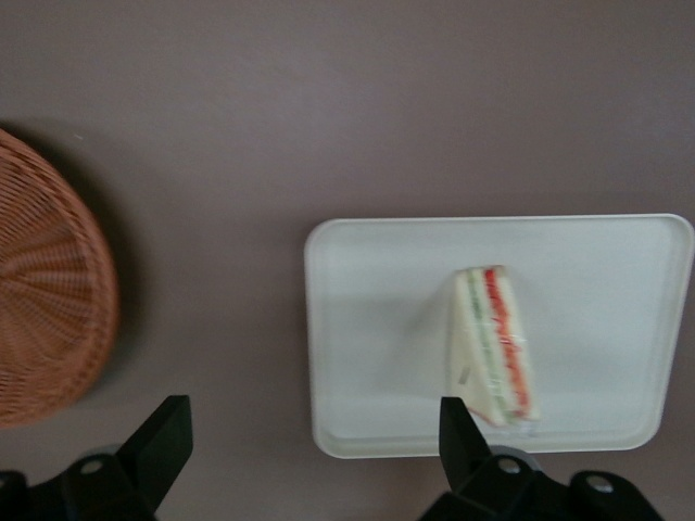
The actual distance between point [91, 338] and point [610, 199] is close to 49.7 cm.
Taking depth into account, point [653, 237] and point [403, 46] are 30.1 cm apart.
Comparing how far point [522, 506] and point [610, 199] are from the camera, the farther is point [610, 199].
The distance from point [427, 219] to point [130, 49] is 30.2 cm.
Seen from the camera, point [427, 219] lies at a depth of 40.1 cm.
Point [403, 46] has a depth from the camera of 36.2 cm.
